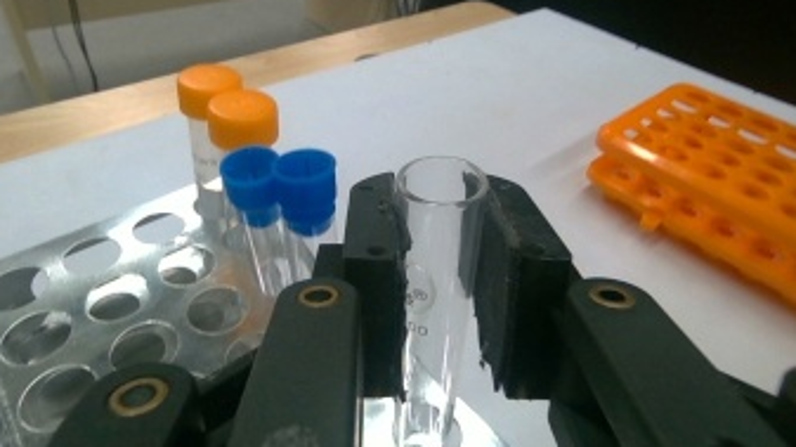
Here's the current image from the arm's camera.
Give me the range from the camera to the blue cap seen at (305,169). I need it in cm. Roughly 13.2 centimetres from the viewpoint.
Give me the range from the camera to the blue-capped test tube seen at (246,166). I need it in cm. Roughly 13.7 centimetres from the viewpoint.
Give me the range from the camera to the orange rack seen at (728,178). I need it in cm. Roughly 28.6 centimetres from the viewpoint.
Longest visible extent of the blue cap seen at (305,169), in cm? Estimated 2.2 centimetres.
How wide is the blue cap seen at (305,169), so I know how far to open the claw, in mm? About 15 millimetres, judging by the image.
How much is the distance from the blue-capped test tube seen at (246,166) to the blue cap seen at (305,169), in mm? roughly 17 millimetres
